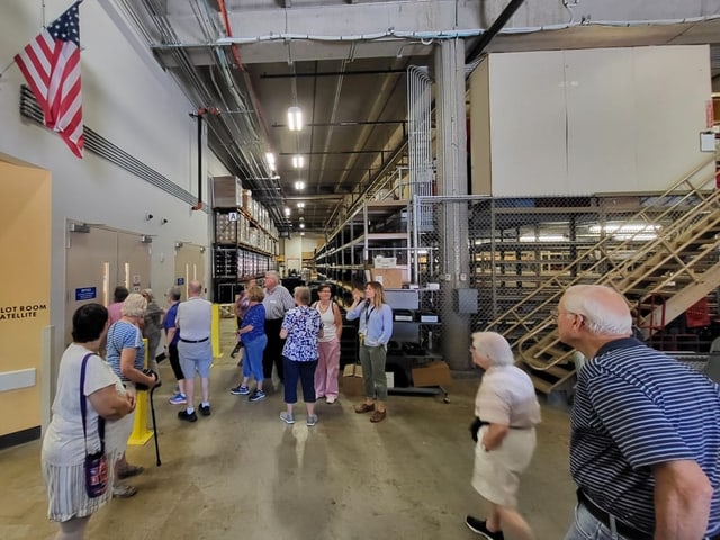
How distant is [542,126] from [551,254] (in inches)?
89.8

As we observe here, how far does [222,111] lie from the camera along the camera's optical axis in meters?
7.45

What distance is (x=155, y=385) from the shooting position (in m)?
2.63

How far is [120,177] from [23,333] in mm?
2379

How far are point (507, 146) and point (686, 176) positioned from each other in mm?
2943

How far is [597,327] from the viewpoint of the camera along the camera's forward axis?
1.08 meters

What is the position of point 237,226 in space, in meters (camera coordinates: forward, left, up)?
(9.55, 3.47, 1.23)

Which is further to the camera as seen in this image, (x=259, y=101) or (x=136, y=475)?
(x=259, y=101)

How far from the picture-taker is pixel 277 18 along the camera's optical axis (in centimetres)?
566

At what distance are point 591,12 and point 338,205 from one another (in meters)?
14.6

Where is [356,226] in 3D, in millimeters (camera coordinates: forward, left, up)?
(8328, 98, 1073)

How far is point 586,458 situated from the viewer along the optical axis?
3.52 ft

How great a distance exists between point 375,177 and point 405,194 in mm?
5546

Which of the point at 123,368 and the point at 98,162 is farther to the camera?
the point at 98,162

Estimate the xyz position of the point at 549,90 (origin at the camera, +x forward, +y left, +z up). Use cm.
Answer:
(567, -320, 303)

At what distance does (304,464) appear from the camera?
2.99 m

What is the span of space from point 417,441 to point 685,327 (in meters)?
5.34

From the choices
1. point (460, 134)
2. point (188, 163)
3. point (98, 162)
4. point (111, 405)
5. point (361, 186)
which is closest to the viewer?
point (111, 405)

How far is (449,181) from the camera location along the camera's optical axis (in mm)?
5711

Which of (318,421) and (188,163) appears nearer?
(318,421)

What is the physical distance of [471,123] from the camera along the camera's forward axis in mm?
6246

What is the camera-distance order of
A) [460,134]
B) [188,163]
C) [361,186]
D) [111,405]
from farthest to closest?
[361,186]
[188,163]
[460,134]
[111,405]

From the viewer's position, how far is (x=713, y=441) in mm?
904
